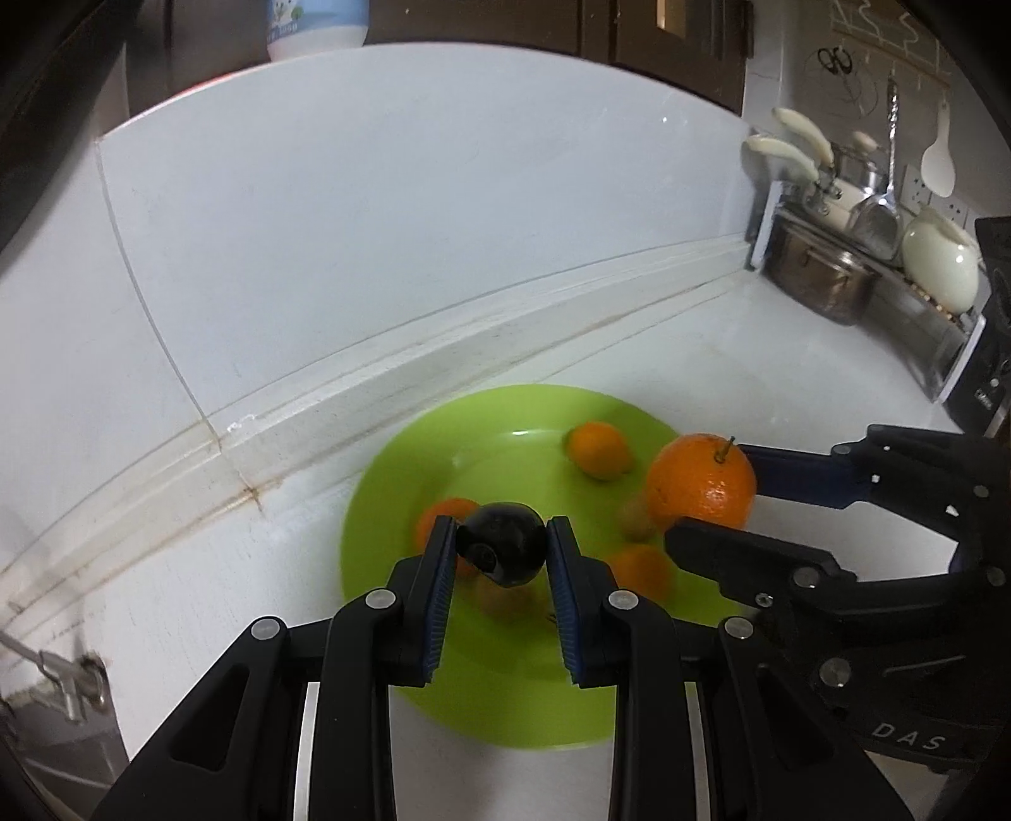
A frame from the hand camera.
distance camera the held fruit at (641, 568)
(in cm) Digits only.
15.9
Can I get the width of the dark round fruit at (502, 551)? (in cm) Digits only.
2.6
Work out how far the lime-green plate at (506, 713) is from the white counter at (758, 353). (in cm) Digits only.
38.6
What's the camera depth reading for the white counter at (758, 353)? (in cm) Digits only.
33.2
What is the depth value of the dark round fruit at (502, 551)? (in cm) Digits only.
10.5
